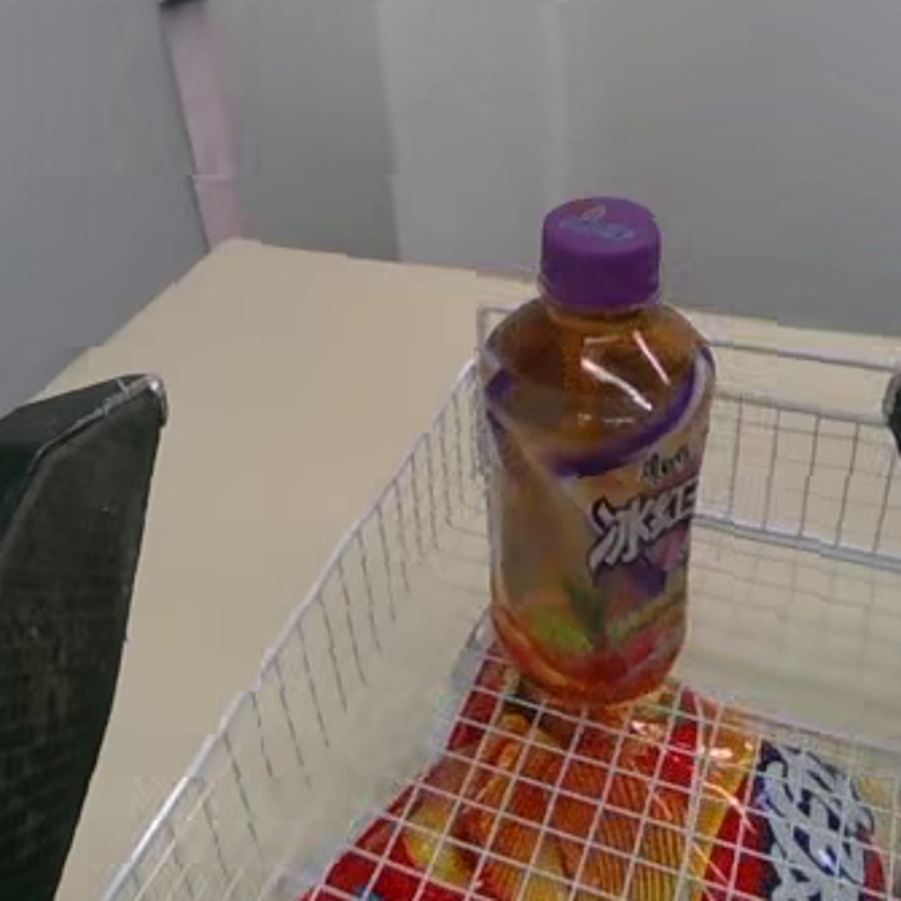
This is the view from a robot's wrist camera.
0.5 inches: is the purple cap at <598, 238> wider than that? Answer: yep
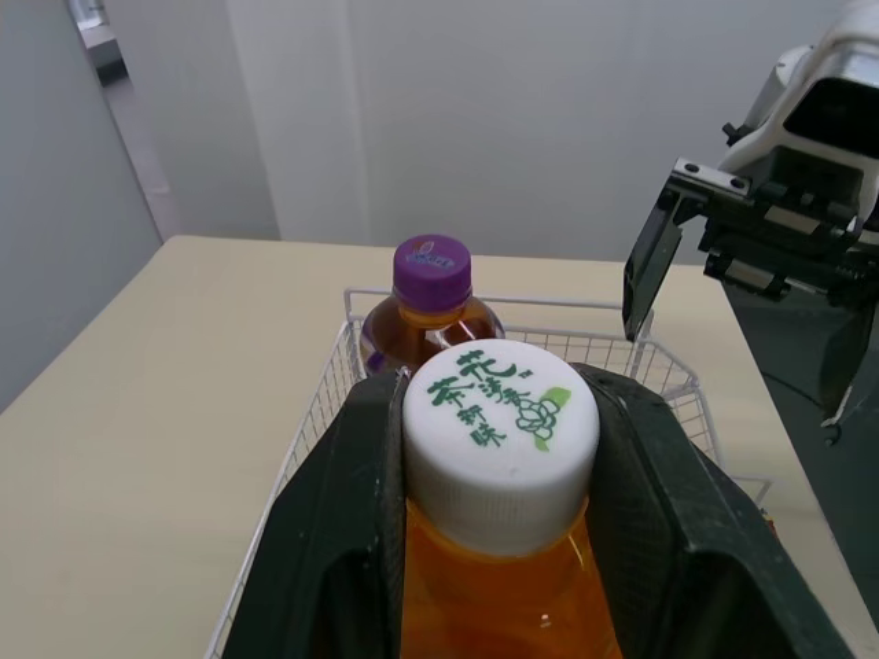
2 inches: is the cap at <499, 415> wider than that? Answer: nope
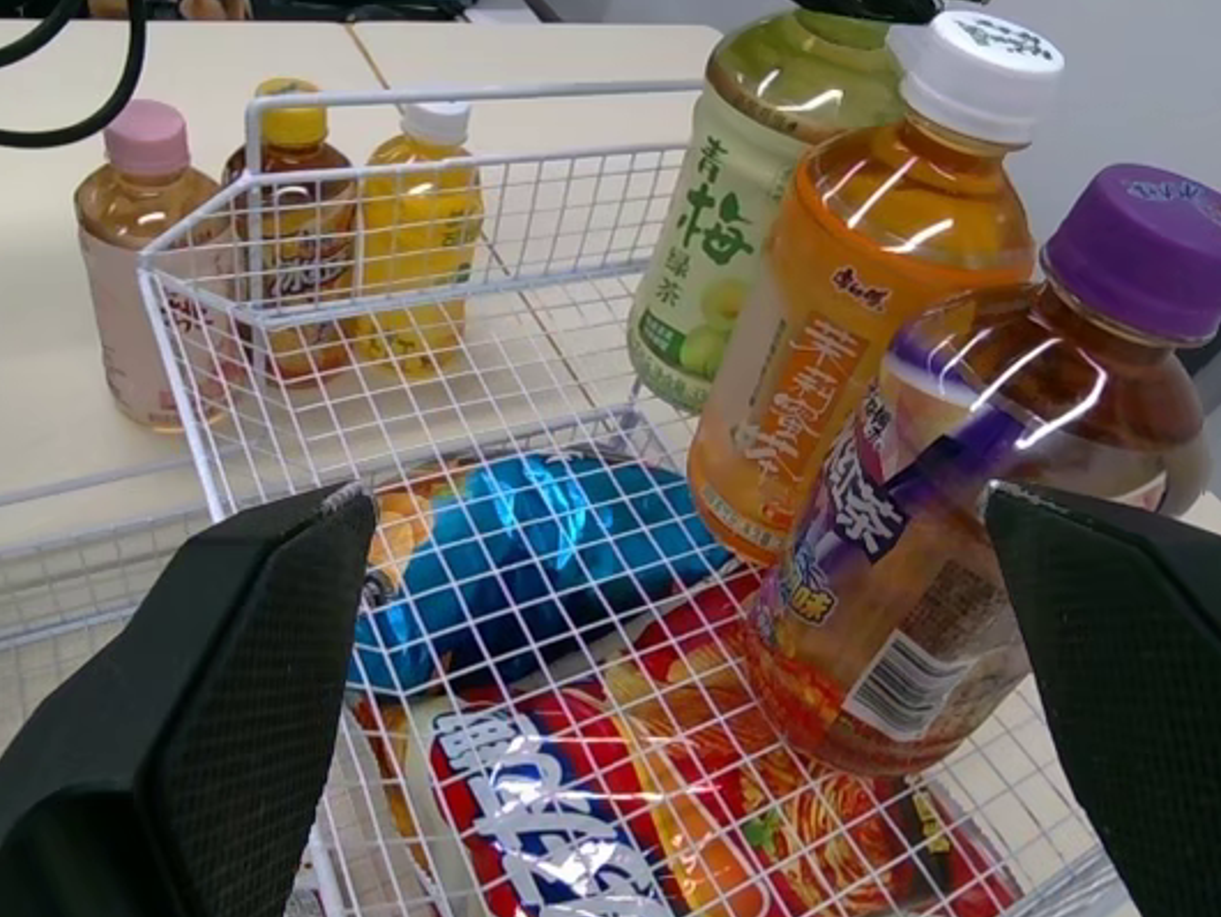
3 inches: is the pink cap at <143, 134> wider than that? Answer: nope
